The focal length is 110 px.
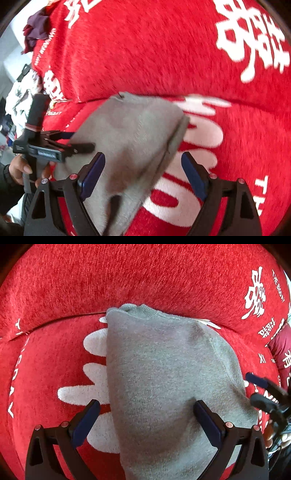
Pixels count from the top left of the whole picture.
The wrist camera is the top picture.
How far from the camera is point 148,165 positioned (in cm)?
16.3

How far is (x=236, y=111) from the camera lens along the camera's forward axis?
0.177m

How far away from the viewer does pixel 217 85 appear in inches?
6.22

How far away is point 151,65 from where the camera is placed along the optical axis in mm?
188

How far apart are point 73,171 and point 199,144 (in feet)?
0.791

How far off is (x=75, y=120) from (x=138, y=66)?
0.341 metres

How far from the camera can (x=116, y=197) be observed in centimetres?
14.2

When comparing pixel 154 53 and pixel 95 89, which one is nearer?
pixel 154 53

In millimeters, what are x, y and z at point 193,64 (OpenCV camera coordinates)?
(84, -98, 152)

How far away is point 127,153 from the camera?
0.175 metres

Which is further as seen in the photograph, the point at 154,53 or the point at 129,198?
the point at 154,53

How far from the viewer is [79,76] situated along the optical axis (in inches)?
12.29

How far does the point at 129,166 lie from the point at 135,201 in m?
0.056

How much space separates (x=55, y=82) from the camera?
0.436 m

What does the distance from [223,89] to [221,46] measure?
79mm

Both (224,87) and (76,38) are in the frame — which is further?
(76,38)

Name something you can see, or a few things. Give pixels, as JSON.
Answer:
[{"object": "garment", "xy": [131, 138]}, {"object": "backrest", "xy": [164, 45]}]

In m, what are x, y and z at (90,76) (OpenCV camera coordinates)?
(-0.153, -0.137, 0.279)
